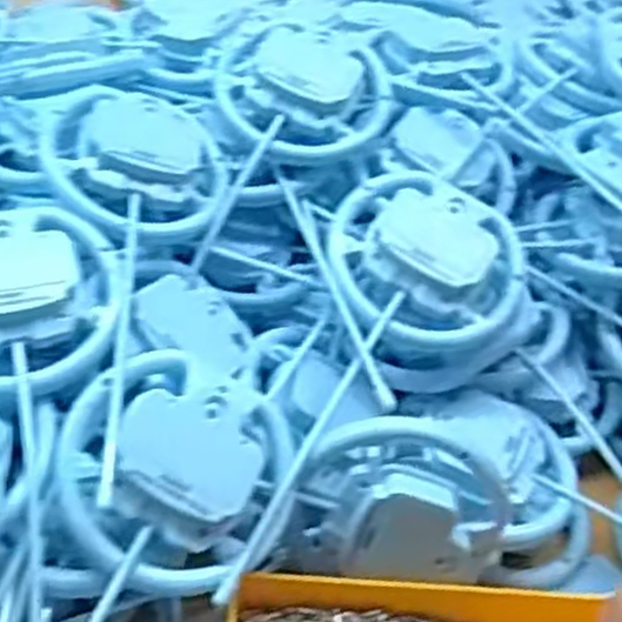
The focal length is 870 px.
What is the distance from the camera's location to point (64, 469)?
0.370 m

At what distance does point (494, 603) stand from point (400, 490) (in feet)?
0.227

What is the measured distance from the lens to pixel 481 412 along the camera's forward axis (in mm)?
480

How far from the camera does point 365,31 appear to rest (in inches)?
23.80

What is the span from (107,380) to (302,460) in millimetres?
95

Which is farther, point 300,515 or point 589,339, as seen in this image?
point 589,339

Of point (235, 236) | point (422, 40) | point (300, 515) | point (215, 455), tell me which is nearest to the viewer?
point (215, 455)

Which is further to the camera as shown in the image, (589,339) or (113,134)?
(589,339)

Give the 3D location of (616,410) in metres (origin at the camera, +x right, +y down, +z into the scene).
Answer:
(0.182, 0.059, 0.531)

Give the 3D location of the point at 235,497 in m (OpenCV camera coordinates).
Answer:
(-0.032, 0.079, 0.373)

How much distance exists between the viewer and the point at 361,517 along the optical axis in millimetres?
398

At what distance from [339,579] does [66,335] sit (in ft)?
0.553

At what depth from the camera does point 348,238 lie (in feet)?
1.511

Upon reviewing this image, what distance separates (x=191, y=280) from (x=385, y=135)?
0.154 m

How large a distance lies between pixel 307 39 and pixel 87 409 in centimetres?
26.0

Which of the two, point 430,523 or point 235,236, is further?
point 235,236

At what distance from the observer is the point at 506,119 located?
540 millimetres

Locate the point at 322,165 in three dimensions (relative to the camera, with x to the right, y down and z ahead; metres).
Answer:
(0.007, -0.088, 0.525)

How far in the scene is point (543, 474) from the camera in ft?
1.523

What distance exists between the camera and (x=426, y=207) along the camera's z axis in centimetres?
46.2

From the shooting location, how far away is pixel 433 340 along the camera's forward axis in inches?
17.67

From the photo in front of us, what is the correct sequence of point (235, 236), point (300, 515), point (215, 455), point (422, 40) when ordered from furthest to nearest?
1. point (422, 40)
2. point (235, 236)
3. point (300, 515)
4. point (215, 455)

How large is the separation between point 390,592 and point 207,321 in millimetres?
156
